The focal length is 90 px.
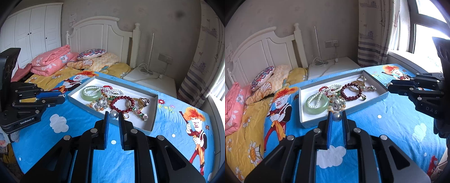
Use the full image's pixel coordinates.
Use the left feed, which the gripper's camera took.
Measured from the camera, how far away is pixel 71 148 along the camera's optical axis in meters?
0.06

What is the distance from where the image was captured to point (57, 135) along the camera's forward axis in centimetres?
18.7

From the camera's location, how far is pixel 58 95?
0.15 metres

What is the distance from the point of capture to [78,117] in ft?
0.80

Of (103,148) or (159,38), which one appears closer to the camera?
(103,148)

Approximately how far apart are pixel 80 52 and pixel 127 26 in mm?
984

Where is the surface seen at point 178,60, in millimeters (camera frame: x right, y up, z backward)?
(735, 363, -723)

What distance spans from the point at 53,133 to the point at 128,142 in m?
0.23

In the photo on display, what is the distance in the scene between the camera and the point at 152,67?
94.6 cm

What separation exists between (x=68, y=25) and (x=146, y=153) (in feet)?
7.18

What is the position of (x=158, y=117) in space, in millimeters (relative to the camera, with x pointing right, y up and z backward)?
(151, -83, -253)

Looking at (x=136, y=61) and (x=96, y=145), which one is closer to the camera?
(x=96, y=145)

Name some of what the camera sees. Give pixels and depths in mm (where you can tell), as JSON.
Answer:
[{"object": "grey-blue tray", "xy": [154, 112], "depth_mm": 250}, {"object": "dark red bead bracelet", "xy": [121, 103]}, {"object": "white headboard", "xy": [102, 36], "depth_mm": 1034}, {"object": "green jade bangle", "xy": [92, 98]}, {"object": "matching pearl earring", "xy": [113, 114], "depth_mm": 121}, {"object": "folded pink quilt", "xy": [52, 60], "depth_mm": 809}]

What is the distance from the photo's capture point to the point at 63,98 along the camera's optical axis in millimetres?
157

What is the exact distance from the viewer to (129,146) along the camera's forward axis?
64mm

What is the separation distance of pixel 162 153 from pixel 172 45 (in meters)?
1.05

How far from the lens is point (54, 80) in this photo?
0.72 metres

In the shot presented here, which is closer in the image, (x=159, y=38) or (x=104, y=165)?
(x=104, y=165)
